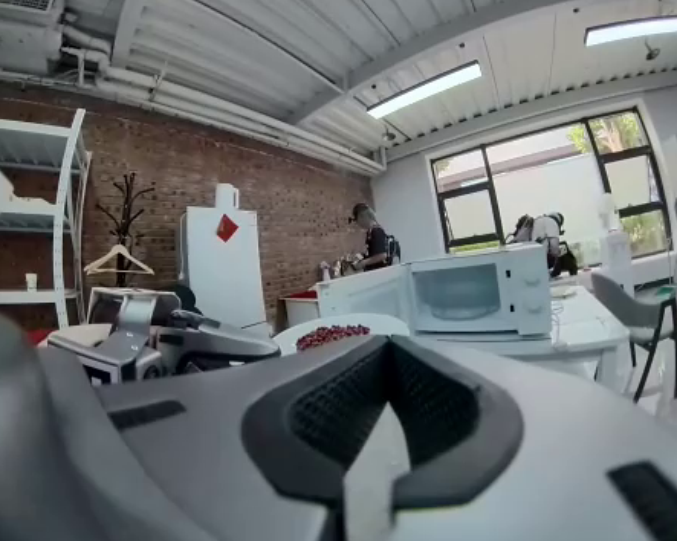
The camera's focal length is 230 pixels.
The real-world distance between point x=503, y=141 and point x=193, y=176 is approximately 389 centimeters.
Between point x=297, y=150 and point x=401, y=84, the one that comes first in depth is point x=401, y=84.
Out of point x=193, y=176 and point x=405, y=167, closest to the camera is point x=193, y=176.
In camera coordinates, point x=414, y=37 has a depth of 122 centimeters.
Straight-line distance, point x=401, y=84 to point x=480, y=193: 197 centimeters.
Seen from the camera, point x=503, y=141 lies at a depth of 243 centimeters.
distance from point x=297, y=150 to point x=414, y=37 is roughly 189 centimeters
